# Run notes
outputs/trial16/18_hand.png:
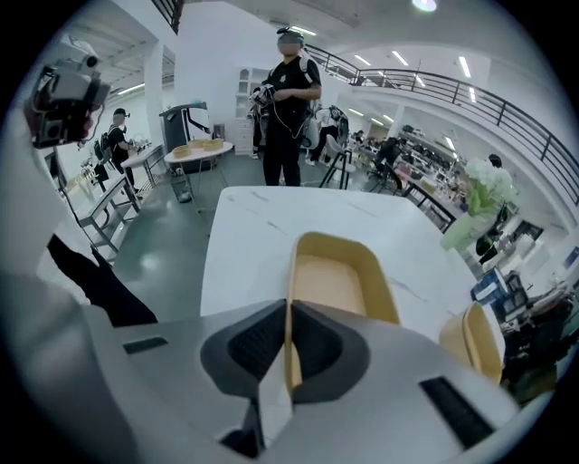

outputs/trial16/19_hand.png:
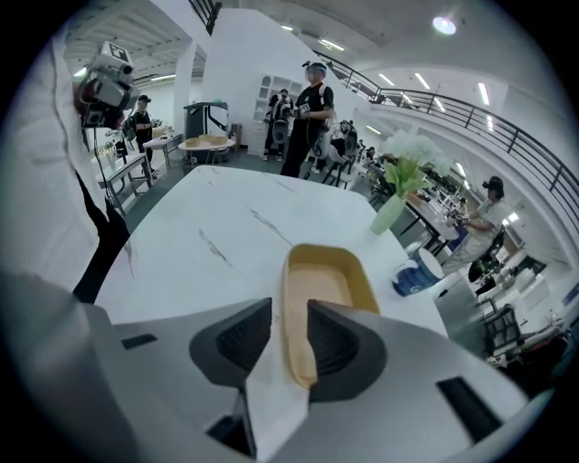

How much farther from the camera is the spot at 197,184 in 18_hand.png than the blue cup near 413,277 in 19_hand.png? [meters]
1.455m.
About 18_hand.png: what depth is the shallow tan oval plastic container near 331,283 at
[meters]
Approx. 0.166m.
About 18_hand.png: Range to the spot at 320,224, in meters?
Approx. 0.256m.
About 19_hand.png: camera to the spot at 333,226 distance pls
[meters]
Approx. 0.341m.
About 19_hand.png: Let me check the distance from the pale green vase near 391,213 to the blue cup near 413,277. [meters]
Approx. 0.195m.
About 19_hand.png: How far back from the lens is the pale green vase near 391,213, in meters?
Approx. 0.325m.
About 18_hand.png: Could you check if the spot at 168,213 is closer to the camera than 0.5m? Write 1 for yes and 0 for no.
0
